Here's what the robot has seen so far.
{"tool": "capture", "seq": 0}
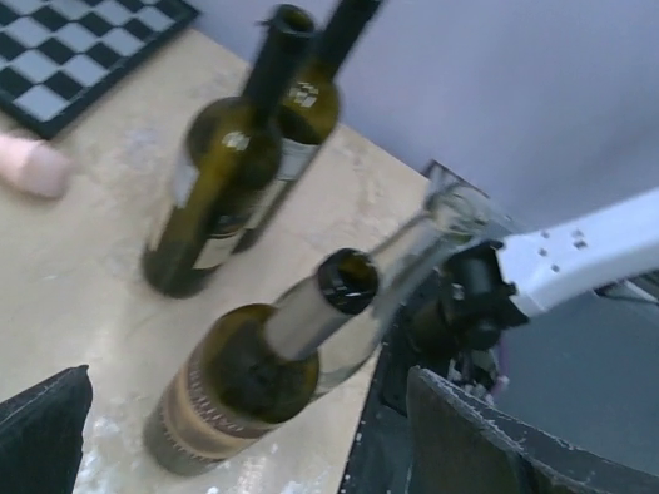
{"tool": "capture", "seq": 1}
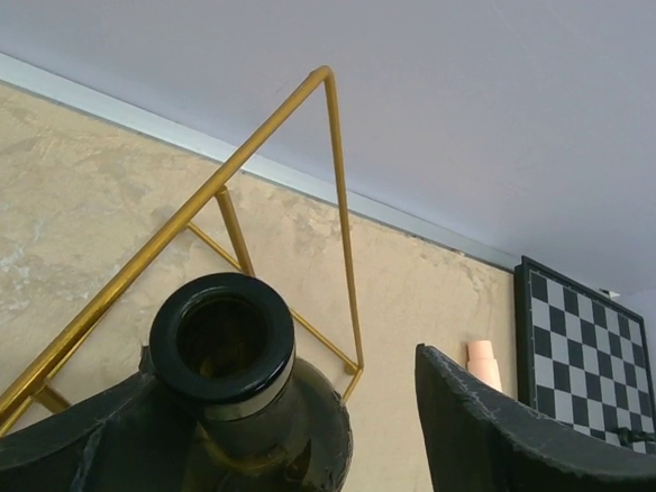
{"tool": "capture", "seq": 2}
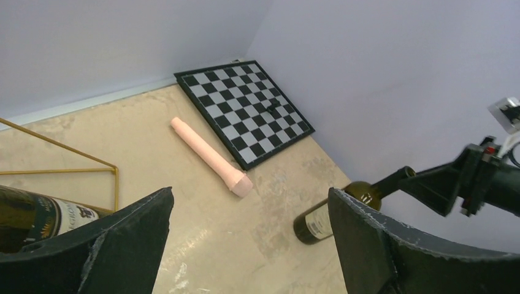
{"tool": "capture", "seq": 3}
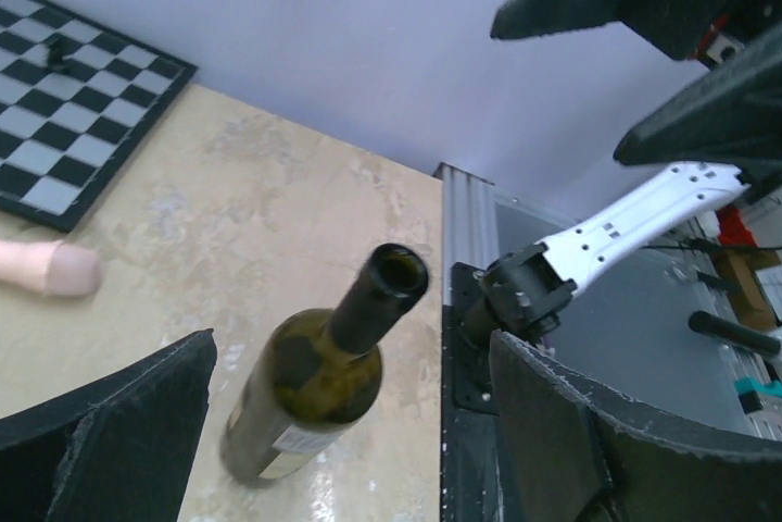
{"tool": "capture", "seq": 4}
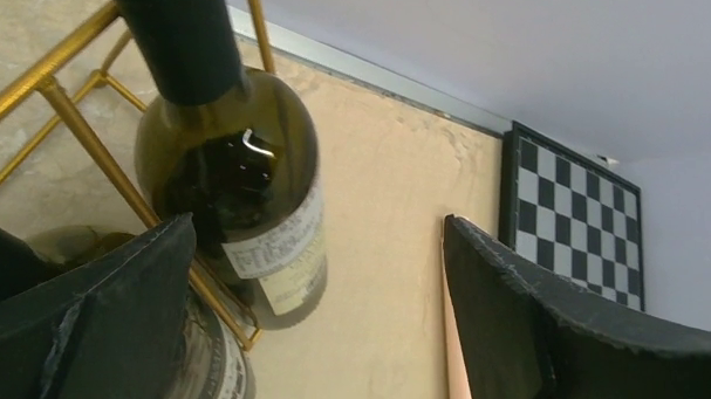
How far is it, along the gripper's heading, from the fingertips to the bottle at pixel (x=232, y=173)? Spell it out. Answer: one inch
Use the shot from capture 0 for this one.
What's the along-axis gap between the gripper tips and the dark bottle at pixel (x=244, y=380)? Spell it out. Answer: three inches
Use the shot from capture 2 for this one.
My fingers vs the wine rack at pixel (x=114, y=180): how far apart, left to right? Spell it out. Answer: left: ten inches
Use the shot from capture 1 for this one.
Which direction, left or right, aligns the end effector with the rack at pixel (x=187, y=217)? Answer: left
